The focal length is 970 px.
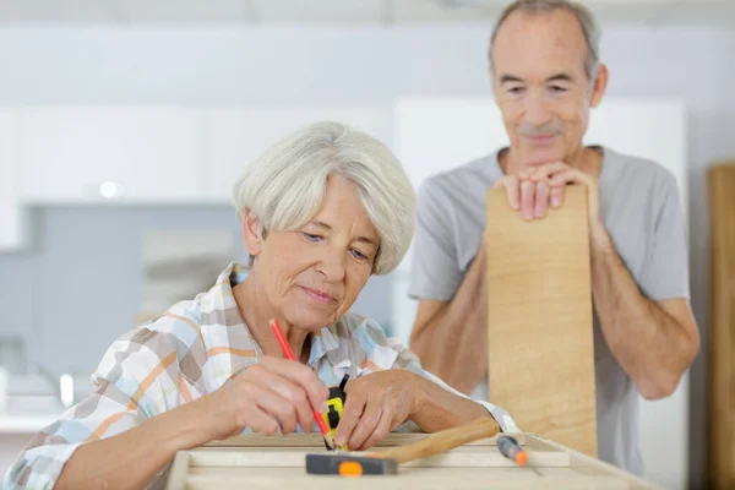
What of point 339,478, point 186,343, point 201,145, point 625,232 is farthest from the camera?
point 201,145

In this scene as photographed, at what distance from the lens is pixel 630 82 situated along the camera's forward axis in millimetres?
4918

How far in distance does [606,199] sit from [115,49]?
3681mm

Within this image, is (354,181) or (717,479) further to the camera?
(717,479)

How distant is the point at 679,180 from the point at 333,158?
3.02 m

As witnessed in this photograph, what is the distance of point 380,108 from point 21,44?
75.3 inches

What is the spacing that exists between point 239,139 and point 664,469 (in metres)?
2.35

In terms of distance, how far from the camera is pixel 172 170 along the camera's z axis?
443 cm

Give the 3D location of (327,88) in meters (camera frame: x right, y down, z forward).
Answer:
(-0.20, -0.79, 4.90)

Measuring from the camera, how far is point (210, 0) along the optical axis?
454 cm

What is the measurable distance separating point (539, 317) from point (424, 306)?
11.0 inches

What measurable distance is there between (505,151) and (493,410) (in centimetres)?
62

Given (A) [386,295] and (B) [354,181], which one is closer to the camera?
(B) [354,181]

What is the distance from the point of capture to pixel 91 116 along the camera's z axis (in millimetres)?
4426

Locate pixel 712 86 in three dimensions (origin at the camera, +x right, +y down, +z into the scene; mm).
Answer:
(1767, -813, 4973)

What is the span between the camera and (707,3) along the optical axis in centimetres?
453

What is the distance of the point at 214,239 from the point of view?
15.7ft

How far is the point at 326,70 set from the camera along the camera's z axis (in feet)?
16.1

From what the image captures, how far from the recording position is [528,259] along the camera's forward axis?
1571 mm

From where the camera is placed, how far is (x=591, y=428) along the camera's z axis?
152 cm

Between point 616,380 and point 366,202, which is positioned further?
point 616,380

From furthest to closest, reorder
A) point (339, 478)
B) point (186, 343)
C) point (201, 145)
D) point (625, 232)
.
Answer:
point (201, 145) > point (625, 232) > point (186, 343) > point (339, 478)

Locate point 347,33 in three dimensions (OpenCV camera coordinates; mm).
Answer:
(-103, -1072, 4926)
